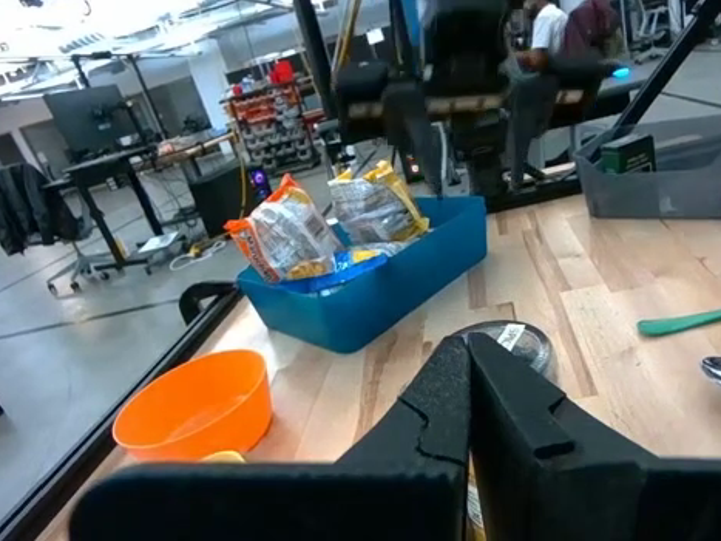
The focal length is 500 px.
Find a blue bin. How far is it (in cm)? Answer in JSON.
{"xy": [341, 319], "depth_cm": 46.5}
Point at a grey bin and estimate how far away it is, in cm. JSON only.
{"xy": [706, 184], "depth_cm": 52.2}
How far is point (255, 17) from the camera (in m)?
4.528
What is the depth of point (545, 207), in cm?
71.0
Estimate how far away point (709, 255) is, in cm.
46.8
